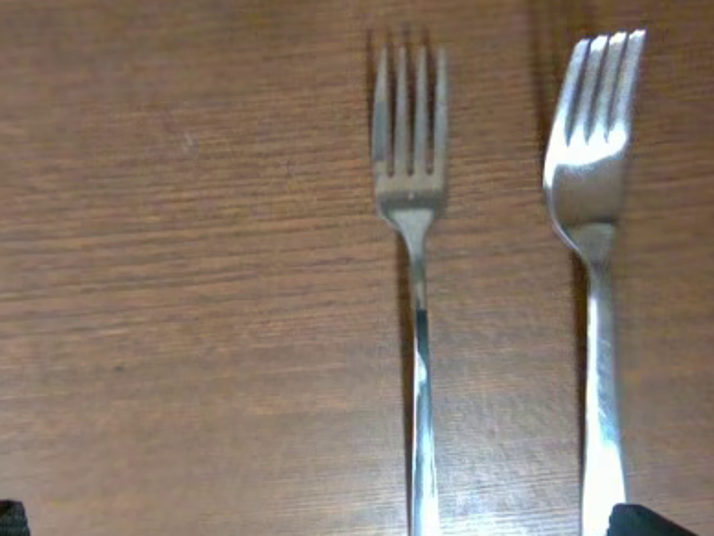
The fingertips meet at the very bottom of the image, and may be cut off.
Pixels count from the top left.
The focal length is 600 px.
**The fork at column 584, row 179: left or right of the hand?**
right

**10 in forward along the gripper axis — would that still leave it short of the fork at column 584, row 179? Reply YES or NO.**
NO

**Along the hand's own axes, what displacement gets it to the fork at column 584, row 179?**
right 3.5 in; up 1.2 in; forward 5.0 in

